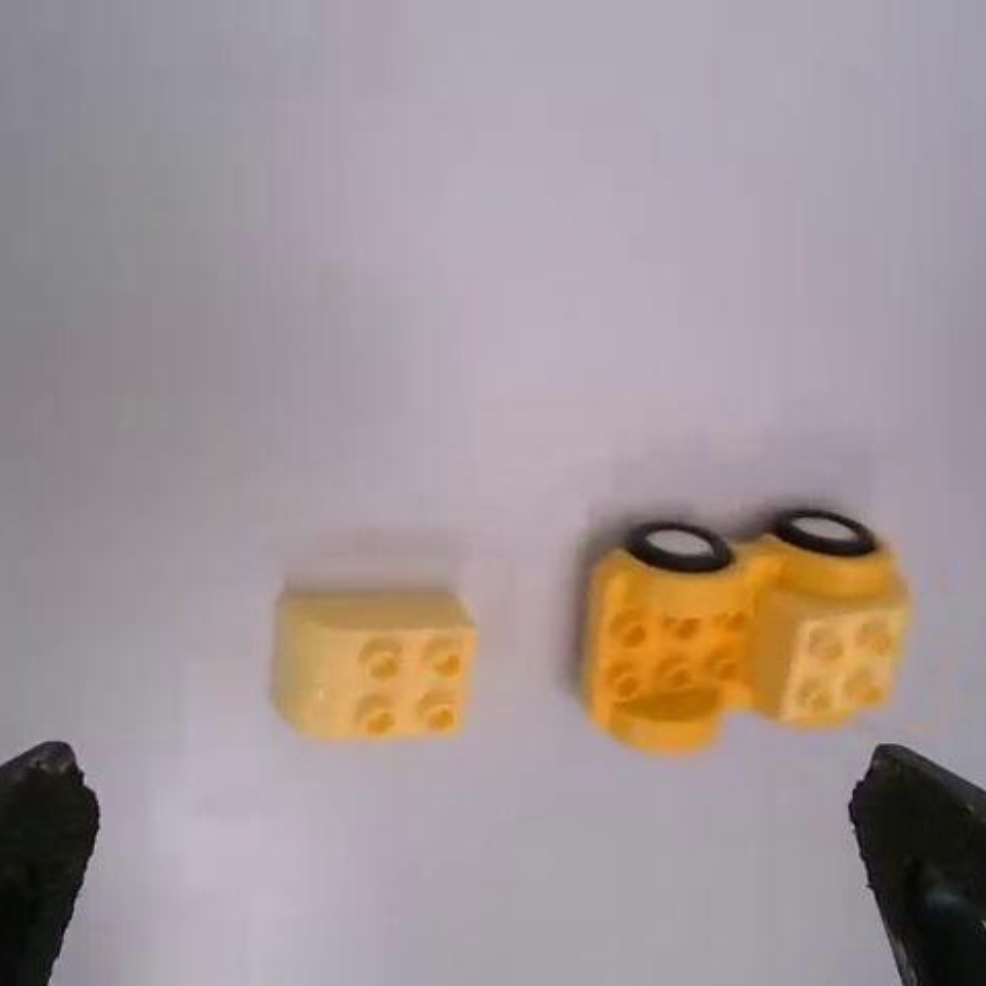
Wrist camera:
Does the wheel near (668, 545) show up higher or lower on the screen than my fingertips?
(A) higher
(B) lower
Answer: A
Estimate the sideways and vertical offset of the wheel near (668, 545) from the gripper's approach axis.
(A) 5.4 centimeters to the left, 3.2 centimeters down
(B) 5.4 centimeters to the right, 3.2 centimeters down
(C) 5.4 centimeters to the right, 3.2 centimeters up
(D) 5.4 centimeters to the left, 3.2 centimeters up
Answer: B
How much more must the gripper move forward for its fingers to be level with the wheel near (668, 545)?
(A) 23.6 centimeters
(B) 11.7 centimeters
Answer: B
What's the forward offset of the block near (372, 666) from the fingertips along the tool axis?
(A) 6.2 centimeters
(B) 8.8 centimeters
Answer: B
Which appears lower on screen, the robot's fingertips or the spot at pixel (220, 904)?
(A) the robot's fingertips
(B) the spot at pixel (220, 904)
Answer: B
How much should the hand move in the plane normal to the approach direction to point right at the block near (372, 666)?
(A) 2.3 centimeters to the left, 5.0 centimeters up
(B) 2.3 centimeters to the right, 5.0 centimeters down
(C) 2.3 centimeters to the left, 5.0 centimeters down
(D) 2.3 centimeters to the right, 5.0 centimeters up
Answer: C
